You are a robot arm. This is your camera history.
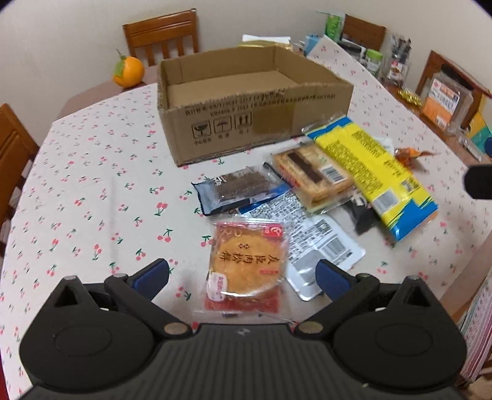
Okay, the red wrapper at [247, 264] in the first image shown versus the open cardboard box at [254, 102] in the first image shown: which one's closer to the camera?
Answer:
The red wrapper
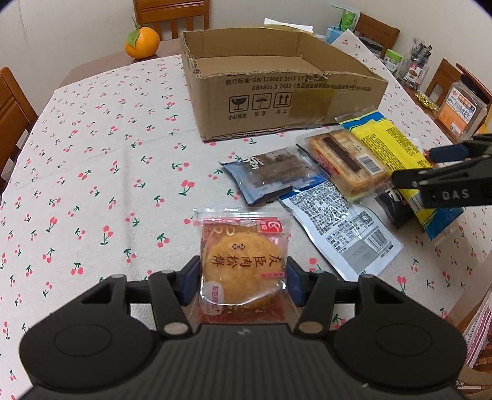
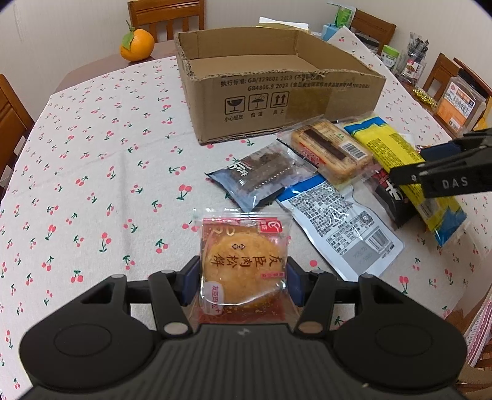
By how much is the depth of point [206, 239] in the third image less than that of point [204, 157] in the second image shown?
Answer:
0.078 metres
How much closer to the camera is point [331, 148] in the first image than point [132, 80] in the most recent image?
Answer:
0.087 metres
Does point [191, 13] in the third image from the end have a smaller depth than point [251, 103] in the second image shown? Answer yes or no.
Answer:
No
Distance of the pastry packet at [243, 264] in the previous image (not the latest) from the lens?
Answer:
0.138 metres
